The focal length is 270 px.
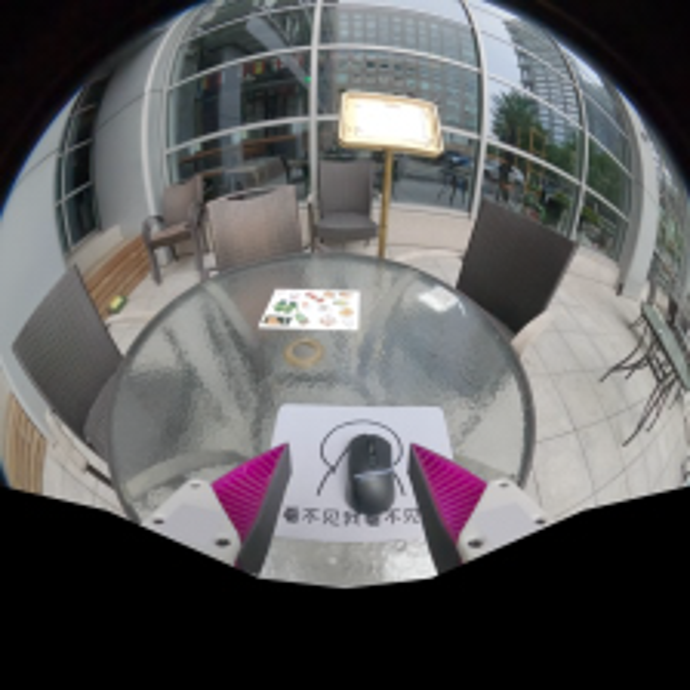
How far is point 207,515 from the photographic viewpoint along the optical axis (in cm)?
7.3

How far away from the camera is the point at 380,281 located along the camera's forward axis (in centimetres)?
71.4

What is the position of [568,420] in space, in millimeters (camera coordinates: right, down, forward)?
(1399, 480, 1187)

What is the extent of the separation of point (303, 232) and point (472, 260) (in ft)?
5.91

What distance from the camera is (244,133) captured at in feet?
6.81

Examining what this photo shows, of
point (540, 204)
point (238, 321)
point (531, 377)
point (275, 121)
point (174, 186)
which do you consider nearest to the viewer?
point (238, 321)

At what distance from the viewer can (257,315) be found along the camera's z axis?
598mm

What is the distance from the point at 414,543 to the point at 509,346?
46.4 cm

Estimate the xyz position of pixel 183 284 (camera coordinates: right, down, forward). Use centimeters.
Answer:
(-158.9, -57.9, 224.8)

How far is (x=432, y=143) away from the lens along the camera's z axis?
84.8 cm

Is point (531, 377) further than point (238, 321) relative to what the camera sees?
Yes

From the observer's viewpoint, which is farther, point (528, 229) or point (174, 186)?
point (174, 186)

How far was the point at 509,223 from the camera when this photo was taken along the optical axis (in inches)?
38.18

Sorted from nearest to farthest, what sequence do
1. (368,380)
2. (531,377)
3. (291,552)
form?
(291,552) → (368,380) → (531,377)

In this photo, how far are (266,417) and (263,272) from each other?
49.1cm

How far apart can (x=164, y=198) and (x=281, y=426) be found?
3138 mm

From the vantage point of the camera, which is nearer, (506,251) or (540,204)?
(506,251)

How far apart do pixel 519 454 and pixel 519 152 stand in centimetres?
332.6

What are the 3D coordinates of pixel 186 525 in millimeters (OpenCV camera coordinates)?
(-56, 63, 64)

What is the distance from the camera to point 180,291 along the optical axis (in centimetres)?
216.8

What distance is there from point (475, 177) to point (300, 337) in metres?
2.93

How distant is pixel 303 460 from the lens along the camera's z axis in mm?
352

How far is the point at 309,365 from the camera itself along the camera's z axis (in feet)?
1.60
